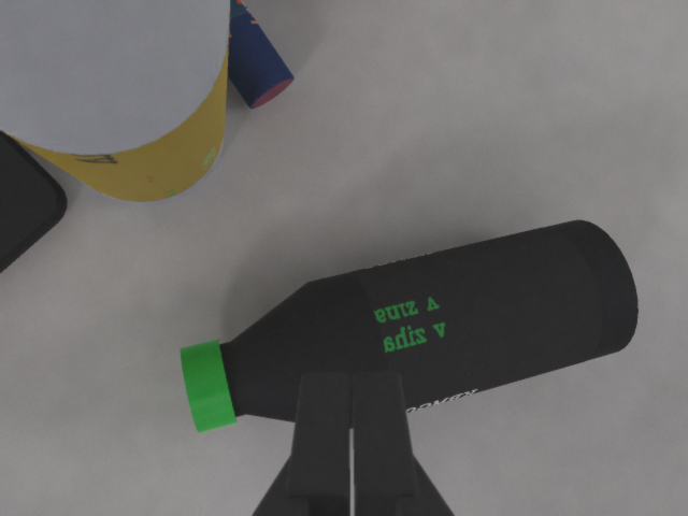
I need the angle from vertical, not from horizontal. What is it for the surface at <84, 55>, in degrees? 25
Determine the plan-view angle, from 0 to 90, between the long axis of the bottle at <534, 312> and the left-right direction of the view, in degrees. 13
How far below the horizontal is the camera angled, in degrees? 78
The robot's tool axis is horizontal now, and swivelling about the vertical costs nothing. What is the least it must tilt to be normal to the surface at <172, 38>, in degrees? 25
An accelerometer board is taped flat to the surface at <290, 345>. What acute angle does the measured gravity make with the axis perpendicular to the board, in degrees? 35
